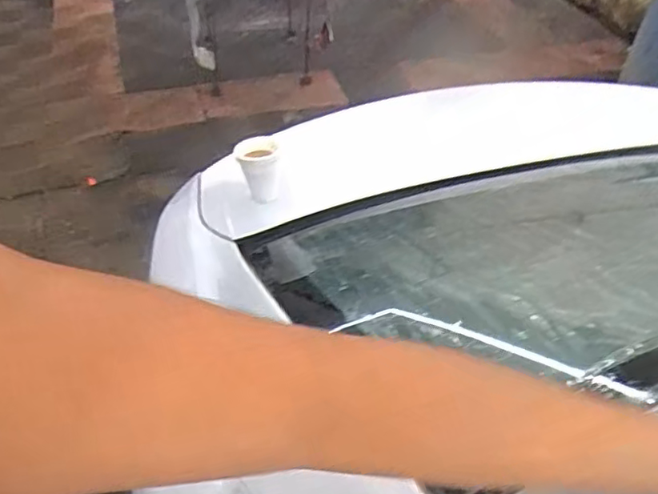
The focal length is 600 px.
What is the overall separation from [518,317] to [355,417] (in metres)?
0.36

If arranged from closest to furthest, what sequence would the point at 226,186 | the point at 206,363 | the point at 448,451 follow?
the point at 206,363 → the point at 448,451 → the point at 226,186

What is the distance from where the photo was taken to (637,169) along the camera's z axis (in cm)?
122.0

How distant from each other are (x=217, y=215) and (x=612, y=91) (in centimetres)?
93.7

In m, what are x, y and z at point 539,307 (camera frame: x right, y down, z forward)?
(0.214, 0.063, 0.615)

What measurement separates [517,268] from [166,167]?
7.606 feet

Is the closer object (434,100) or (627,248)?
(627,248)

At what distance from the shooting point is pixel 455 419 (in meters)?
0.31

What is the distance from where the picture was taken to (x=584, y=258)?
0.69 m

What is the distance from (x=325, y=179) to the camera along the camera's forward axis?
1.35 meters

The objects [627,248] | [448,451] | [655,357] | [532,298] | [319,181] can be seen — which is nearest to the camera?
[448,451]

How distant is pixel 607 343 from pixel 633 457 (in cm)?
24.3

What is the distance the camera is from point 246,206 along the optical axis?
1.06 meters

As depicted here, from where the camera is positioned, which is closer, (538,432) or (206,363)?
(206,363)

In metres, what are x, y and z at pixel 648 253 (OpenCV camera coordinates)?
(0.357, 0.009, 0.686)

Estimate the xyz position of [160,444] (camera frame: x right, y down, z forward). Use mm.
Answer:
(-64, 75, 221)

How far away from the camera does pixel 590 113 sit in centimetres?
141.6

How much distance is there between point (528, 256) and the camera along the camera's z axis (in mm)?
724

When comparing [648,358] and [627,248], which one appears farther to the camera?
[627,248]

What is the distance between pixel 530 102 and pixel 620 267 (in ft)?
2.72

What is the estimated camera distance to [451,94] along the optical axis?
4.599ft

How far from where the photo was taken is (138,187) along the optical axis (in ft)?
9.24

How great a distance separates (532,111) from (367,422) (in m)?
1.25
